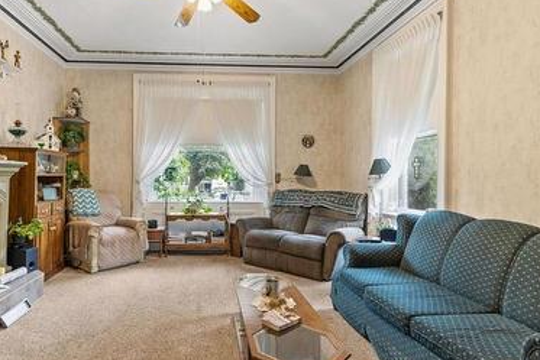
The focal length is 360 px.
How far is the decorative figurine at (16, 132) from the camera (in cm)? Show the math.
Opposite edges: (12, 122), (22, 141)
Physical span ≈ 23.1 cm
Span in pixels = √((22 - 12)² + (141 - 122)²) = 21 px
Depth = focal length × physical span / span in pixels = 360 × 23.1 / 21 = 396.0 cm
